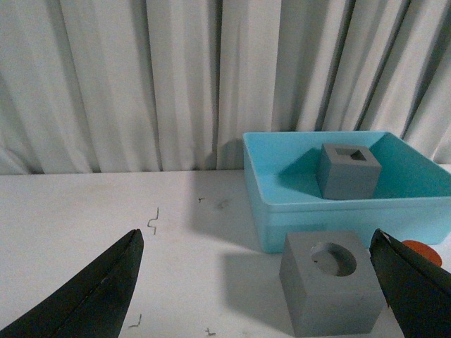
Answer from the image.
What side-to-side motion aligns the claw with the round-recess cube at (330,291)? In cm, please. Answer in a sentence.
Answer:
The lateral shift required before the jaws line up with the round-recess cube at (330,291) is 9.8 cm right.
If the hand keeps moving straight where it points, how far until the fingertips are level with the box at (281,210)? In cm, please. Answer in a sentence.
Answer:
The axial distance from the jaws to the box at (281,210) is 22.2 cm.
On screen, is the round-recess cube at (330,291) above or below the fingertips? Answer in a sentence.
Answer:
In the frame, the round-recess cube at (330,291) is below the fingertips.
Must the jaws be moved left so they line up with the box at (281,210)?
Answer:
no
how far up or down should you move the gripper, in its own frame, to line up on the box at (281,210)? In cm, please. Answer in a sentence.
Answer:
In the gripper's own frame, the vertical correction needed to align with the box at (281,210) is 16.2 cm down.
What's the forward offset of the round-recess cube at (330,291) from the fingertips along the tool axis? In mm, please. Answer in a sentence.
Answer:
The along-axis distance from the fingertips to the round-recess cube at (330,291) works out to 108 mm.
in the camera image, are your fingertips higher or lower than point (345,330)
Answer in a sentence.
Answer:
The fingertips are higher in the camera image.
